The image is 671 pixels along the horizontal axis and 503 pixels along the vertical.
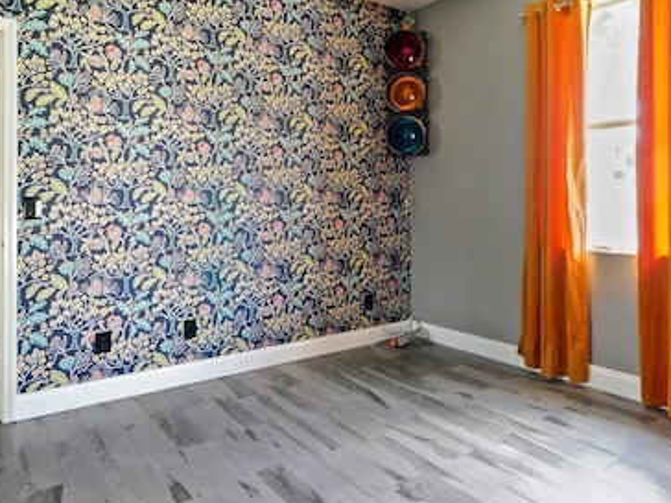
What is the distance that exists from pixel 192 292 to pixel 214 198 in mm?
621

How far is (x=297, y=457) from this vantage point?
7.59 ft

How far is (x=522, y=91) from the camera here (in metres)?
3.17

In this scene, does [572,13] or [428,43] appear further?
[428,43]

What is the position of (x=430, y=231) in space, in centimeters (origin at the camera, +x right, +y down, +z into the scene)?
(81, -18, 402)

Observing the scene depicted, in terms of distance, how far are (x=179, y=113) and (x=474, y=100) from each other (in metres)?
2.05

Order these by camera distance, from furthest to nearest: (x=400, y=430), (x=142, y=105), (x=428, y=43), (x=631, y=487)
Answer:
1. (x=428, y=43)
2. (x=142, y=105)
3. (x=400, y=430)
4. (x=631, y=487)

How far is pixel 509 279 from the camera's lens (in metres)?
3.37

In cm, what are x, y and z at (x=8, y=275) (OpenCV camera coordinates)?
(-165, 11, 289)

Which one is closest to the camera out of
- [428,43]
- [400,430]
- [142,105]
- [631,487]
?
[631,487]

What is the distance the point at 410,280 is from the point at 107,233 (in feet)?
7.54

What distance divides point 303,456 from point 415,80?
9.24ft

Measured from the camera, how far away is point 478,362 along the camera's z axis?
349 centimetres

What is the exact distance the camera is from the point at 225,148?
3.40m

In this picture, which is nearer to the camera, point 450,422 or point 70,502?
point 70,502

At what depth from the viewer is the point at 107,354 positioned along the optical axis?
3.16 meters

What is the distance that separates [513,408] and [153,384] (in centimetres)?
214

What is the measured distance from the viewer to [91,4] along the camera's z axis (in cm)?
297

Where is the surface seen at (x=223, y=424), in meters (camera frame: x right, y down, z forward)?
(-0.54, 0.88, 2.73)

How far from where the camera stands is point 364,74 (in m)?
3.90

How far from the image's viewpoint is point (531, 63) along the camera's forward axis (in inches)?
117

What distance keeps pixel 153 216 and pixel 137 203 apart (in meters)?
0.12

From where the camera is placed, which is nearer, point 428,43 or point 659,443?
point 659,443
